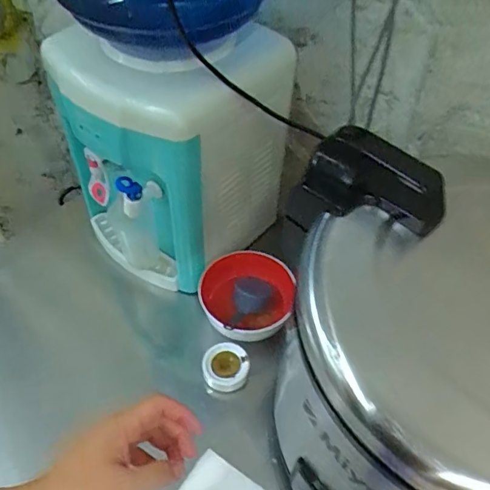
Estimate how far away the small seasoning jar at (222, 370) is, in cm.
72.5
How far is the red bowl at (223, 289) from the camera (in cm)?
78.0
